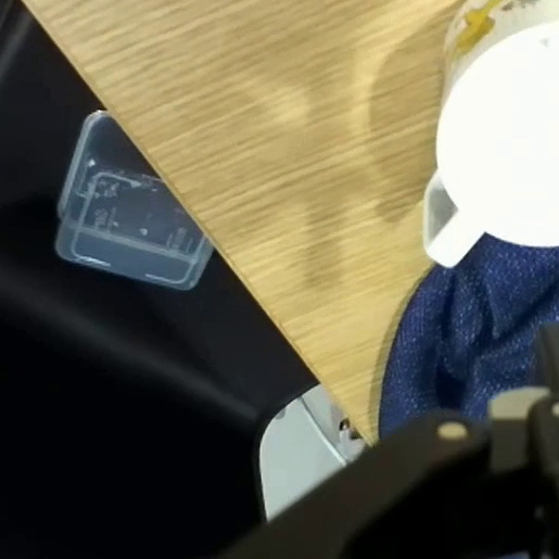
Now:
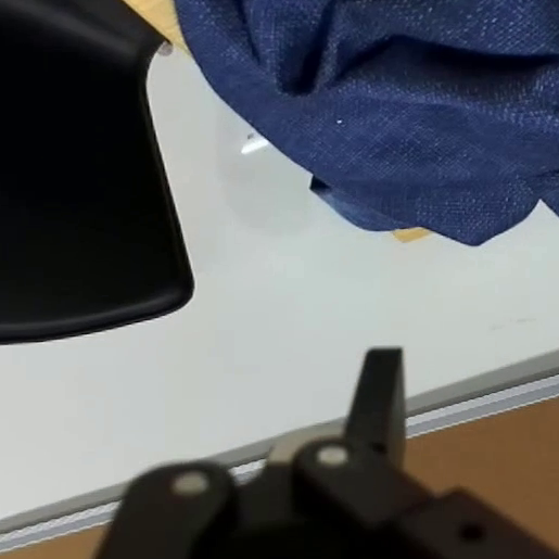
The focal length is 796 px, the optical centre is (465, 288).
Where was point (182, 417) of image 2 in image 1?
out of view
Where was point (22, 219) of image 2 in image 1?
out of view
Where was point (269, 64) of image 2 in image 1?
hidden
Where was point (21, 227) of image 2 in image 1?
out of view
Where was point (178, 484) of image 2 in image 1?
on the gripper
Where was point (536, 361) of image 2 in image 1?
out of view
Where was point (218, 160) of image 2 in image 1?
hidden
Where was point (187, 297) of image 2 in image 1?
out of view
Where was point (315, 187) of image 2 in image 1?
out of view
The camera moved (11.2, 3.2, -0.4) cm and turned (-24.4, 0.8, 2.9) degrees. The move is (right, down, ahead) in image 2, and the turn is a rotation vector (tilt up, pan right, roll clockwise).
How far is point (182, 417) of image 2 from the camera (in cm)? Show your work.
Match in image 1: out of view, so can't triangulate
Estimated depth ≈ 87.3 cm
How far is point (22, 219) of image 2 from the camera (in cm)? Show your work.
Match in image 1: out of view, so can't triangulate
Estimated depth ≈ 72.3 cm
